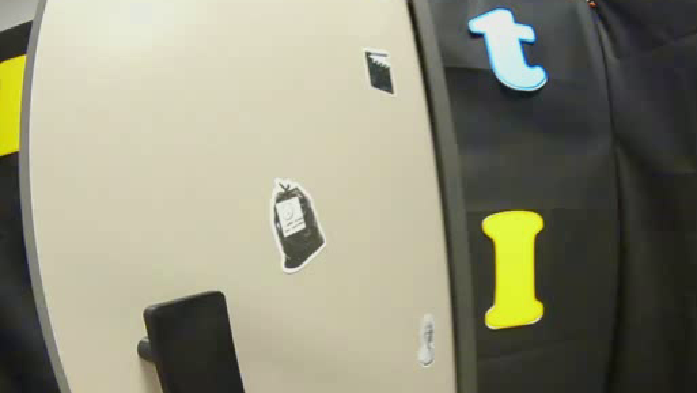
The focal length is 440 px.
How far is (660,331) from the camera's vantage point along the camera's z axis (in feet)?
2.599

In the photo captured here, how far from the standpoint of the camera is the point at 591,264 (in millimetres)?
927

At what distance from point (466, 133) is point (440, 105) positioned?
541 millimetres

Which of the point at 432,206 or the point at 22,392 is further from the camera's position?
the point at 22,392

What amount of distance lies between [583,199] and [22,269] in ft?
4.196

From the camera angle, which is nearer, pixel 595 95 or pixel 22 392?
pixel 22 392

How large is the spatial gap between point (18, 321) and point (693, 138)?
4.974 feet

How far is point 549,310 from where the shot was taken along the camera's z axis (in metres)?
0.914

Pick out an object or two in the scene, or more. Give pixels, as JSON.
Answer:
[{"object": "shoe cabinet door", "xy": [239, 212]}]

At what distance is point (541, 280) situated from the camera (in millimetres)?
916

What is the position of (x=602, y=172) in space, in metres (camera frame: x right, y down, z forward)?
(0.598, -0.090, 0.940)

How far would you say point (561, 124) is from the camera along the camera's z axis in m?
0.938

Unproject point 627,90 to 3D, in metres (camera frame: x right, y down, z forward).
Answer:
(0.653, -0.323, 0.894)

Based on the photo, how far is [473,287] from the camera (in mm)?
900

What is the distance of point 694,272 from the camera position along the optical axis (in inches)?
28.20

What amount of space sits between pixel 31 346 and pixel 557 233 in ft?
4.003

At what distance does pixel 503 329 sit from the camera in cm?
90.1

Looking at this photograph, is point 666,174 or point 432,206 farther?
point 666,174
